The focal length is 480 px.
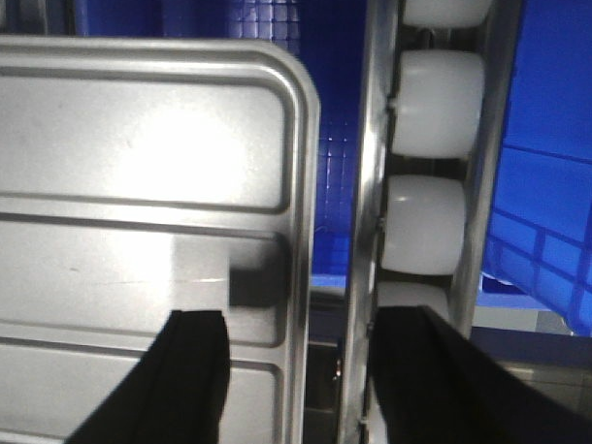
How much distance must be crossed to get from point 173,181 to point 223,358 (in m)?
0.050

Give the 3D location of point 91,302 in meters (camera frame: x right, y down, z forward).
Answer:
(-0.058, 0.023, 0.138)

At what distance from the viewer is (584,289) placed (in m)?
0.372

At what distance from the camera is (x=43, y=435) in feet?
0.508

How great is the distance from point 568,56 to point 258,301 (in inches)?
14.22

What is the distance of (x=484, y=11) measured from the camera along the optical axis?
137 mm

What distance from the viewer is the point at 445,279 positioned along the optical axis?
157 millimetres

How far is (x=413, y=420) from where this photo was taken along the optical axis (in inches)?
2.91

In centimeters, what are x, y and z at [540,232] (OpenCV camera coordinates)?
(21.7, 0.9, 43.2)

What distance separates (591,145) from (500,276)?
171 millimetres

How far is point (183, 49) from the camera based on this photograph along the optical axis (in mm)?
116

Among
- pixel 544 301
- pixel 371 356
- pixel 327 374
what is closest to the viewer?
pixel 371 356

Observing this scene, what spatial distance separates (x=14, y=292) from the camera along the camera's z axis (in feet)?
0.464

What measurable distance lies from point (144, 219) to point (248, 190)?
0.031 metres

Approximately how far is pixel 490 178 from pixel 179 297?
100 millimetres

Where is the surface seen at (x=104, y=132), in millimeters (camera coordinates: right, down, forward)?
(-50, -23, 125)

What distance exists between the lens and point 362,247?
14.4cm

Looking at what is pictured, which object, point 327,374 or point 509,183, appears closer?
point 327,374

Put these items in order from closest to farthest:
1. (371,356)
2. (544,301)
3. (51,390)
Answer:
(371,356)
(51,390)
(544,301)

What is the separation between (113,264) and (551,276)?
1.282ft

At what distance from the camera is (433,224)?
14.3 cm

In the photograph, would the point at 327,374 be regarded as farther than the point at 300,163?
Yes

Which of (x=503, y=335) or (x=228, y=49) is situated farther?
(x=503, y=335)
